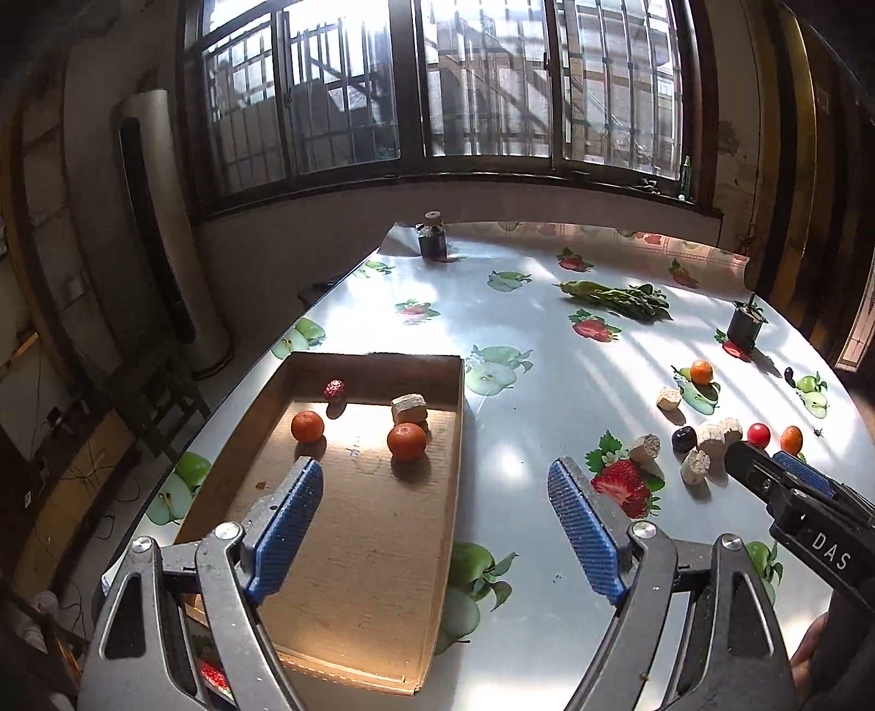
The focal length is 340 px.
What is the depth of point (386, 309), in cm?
51.3
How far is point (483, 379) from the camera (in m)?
0.369
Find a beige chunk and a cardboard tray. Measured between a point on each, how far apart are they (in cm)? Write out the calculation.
Beige chunk: at (408, 408), depth ≈ 30.1 cm
Cardboard tray: at (354, 616), depth ≈ 17.7 cm
Difference across the image ≈ 13.4 cm
Depth difference = 30.1 - 17.7 = 12.4 cm
Straight-line distance = √(difference across the image² + depth difference²) = √(13.4² + 12.4²) = 18.3 cm
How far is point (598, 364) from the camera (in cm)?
37.4
